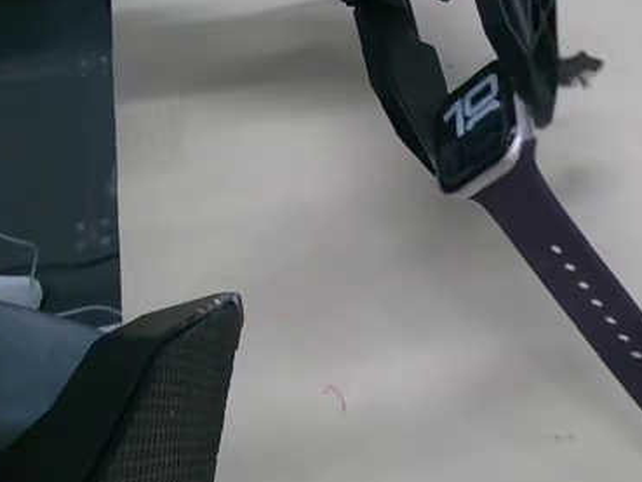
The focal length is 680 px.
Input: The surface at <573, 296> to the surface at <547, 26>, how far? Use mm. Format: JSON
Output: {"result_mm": 77}
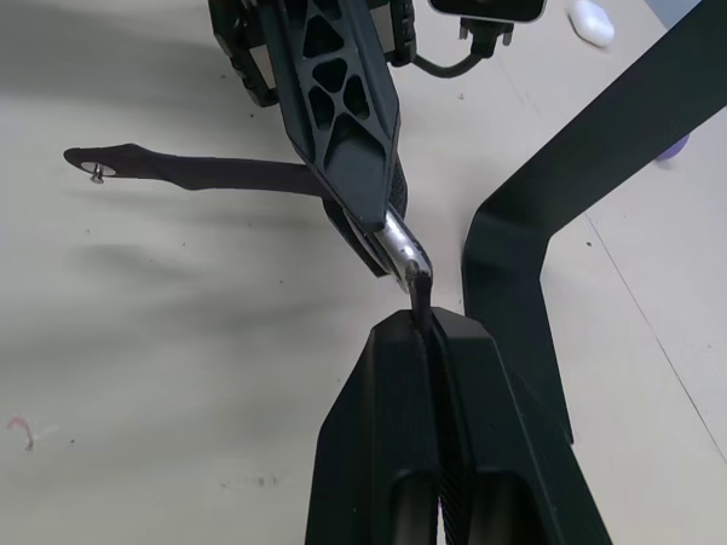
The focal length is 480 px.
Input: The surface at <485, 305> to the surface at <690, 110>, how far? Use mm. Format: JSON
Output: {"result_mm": 117}
